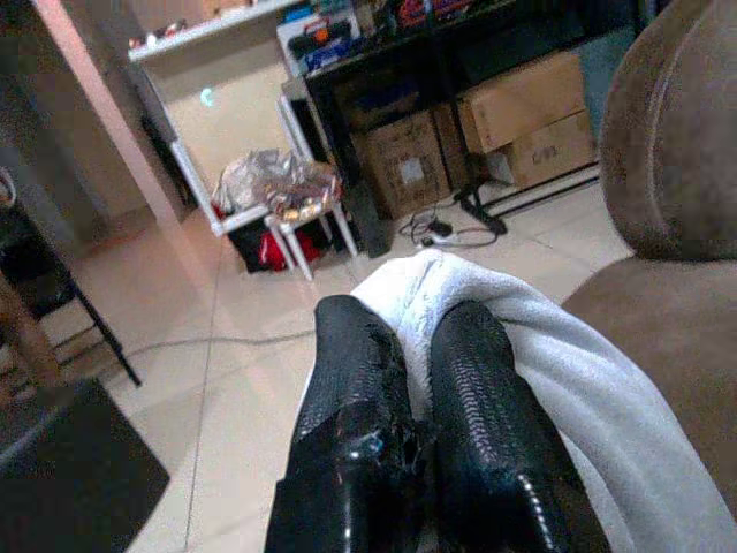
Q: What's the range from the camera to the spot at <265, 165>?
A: Approx. 173.4cm.
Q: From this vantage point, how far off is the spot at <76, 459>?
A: Approx. 90.0cm.
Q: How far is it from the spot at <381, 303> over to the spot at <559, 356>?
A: Approx. 4.3cm.
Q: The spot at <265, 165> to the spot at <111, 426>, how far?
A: Approx. 105.4cm.
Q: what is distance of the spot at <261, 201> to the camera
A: Approx. 173.9cm.
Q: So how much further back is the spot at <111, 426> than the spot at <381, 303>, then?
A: Approx. 88.9cm.
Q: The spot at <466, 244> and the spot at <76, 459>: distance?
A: Approx. 121.8cm.
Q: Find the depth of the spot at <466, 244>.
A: Approx. 159.5cm.
